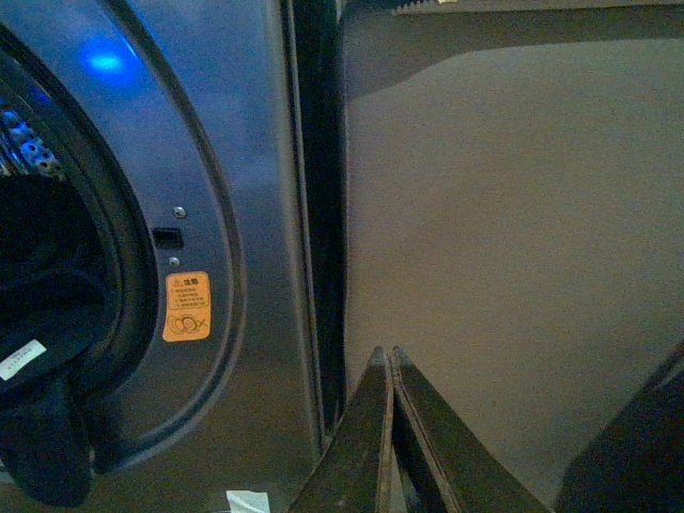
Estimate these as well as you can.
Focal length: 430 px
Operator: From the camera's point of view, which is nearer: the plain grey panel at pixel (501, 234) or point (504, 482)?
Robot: Going with point (504, 482).
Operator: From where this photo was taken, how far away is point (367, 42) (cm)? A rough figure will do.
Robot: 23cm, roughly.
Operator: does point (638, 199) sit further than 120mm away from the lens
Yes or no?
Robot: yes
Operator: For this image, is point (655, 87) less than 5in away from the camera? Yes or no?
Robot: no
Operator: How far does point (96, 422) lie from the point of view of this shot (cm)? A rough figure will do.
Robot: 38cm.
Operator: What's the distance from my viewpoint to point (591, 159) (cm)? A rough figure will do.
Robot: 26cm, roughly.
